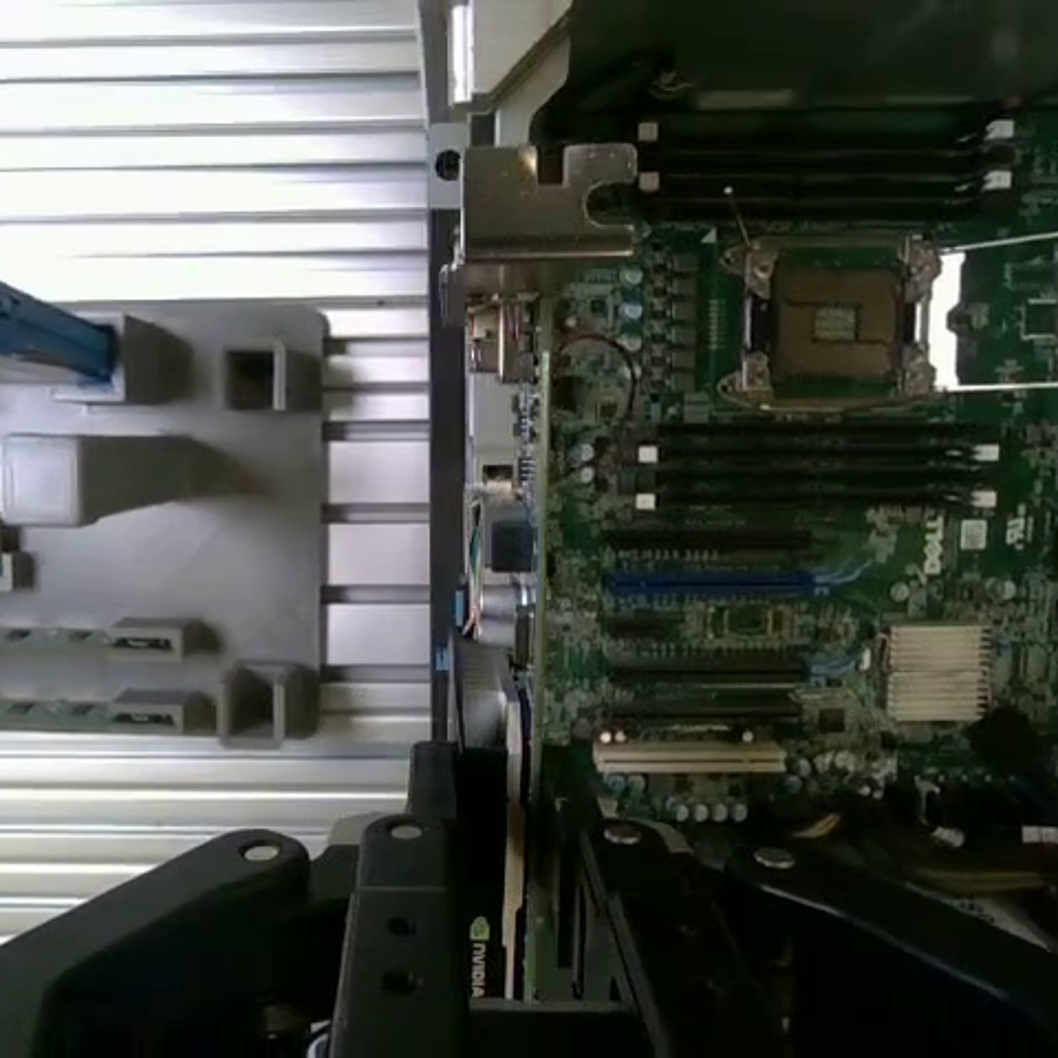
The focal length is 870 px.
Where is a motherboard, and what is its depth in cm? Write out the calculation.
Pixel: (834, 439)
Opposite edges: (825, 127), (842, 794)
Apparent span = √((842 - 825)² + (794 - 127)²) = 667 px
Physical span ≈ 30.2 cm
Distance from the camera = focal length · physical span / apparent span = 870 · 30.2 / 667 = 39.4 cm
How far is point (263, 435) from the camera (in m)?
0.410
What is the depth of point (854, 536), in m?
0.393
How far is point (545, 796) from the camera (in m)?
0.138
